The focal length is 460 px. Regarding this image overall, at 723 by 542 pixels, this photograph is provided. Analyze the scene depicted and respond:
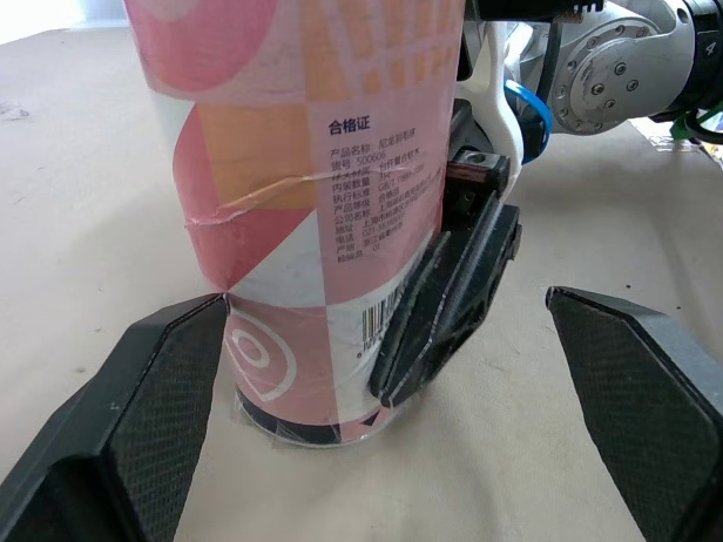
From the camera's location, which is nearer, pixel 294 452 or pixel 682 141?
pixel 294 452

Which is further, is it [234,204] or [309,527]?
[309,527]

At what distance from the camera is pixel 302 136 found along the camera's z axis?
0.078 m

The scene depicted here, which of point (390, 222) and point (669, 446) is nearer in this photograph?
point (669, 446)

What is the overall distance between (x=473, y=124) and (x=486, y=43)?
0.96 inches

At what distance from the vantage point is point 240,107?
0.076 meters

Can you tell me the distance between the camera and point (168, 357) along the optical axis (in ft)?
0.238

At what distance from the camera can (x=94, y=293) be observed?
0.668 feet

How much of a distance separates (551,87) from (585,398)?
18.4 cm

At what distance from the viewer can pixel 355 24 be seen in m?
0.070

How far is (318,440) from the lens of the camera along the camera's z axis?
13.6 cm

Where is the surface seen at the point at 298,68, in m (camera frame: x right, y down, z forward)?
(-0.010, -0.032, 0.072)

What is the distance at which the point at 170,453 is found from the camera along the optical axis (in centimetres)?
7.1

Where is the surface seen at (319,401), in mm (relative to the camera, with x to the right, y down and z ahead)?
(-11, 35, 124)

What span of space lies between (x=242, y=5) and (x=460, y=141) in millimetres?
90

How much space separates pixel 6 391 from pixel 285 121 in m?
0.161

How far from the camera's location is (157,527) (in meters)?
0.067

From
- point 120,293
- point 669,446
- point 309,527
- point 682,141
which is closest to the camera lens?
point 669,446

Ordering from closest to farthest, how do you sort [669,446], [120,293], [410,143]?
1. [669,446]
2. [410,143]
3. [120,293]

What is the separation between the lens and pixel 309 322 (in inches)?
4.11

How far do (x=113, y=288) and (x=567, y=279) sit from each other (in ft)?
0.653

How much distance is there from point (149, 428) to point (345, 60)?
0.206 feet

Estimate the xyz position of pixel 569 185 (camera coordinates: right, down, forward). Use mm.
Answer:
(115, -47, 252)
